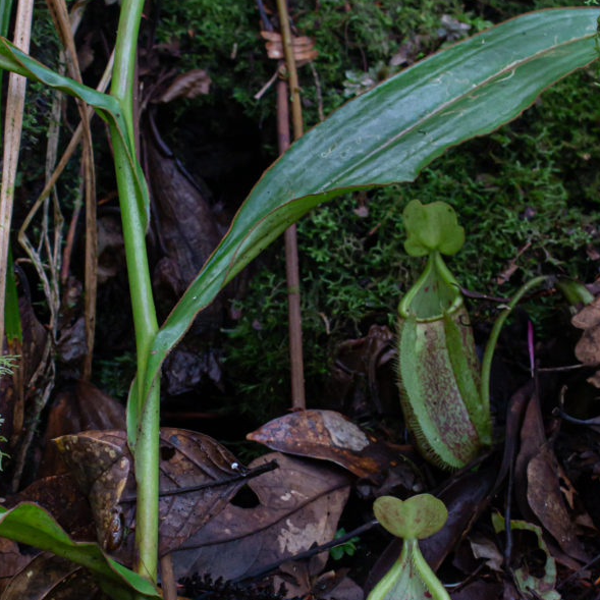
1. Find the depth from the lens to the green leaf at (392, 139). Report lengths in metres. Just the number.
0.323
